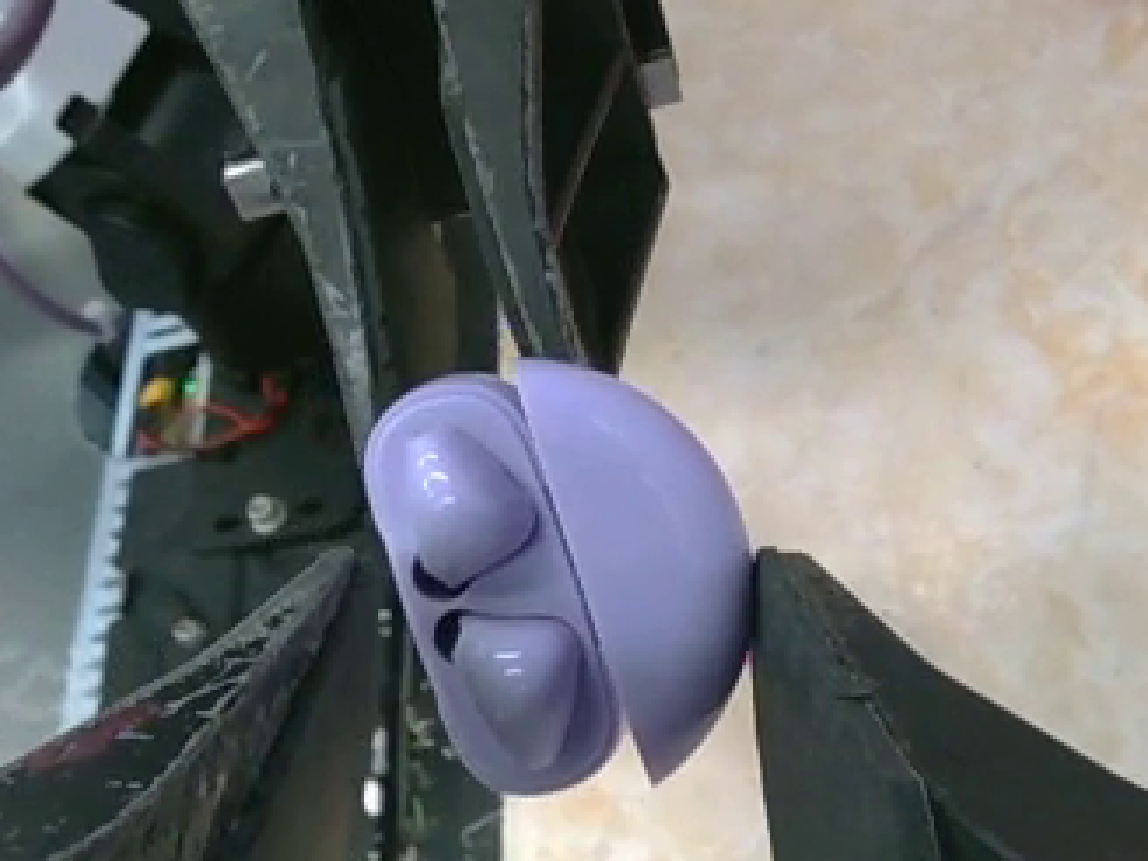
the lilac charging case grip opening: 3.9 cm
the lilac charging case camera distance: 14.5 cm
